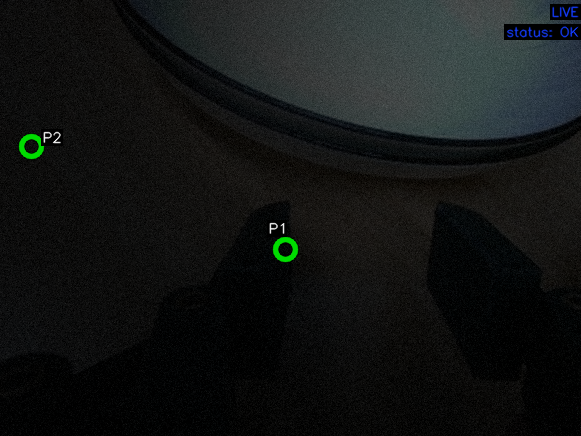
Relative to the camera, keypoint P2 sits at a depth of 12.5 centimeters.
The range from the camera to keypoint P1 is 8.7 centimeters.
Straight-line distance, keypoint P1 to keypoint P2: 9.0 centimeters.
